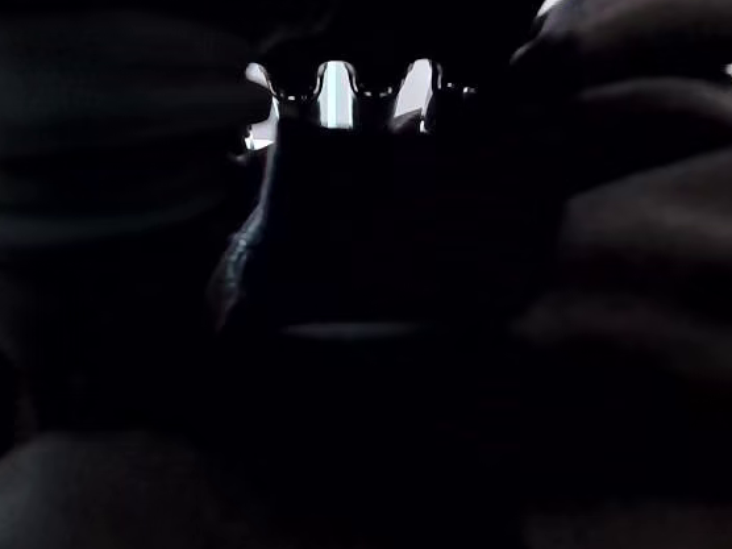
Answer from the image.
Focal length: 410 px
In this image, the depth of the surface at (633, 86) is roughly 9.3 centimetres.
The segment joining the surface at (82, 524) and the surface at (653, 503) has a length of 9.7 centimetres.
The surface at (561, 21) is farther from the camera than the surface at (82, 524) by 3.3 centimetres.
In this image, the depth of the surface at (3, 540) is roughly 5.8 centimetres.
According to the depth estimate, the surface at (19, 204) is 6.2 centimetres from the camera.
